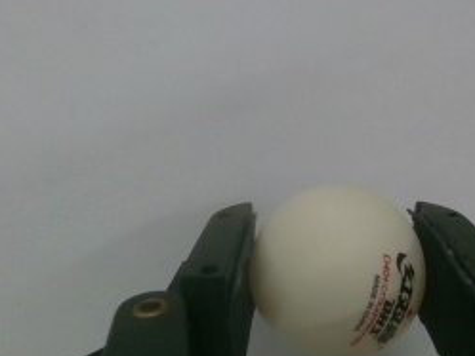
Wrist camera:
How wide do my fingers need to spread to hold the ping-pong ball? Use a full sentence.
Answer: The width of the ping-pong ball is 0.036 metres.
